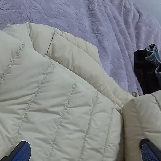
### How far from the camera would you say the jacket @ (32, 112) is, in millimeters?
Roughly 121mm.

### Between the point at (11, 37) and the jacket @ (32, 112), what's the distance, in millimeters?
About 79mm apart.

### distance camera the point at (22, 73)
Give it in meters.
Its depth is about 0.121m.

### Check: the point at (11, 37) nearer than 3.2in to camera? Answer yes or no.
No.

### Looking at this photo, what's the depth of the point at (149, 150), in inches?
Looks like 3.3in.

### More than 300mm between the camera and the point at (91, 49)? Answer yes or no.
No.

